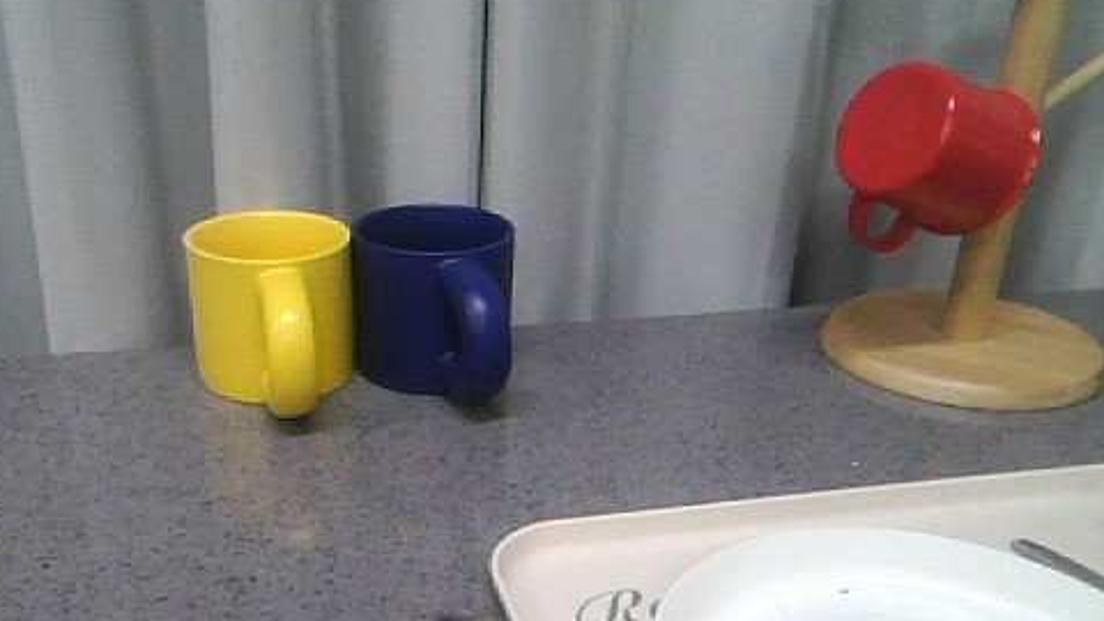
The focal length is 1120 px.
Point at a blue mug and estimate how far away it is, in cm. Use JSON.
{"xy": [433, 263], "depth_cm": 57.1}
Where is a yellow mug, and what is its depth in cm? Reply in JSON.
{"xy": [270, 270], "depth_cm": 56.2}
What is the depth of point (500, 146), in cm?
63.7
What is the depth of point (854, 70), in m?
0.671
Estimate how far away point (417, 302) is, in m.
0.584
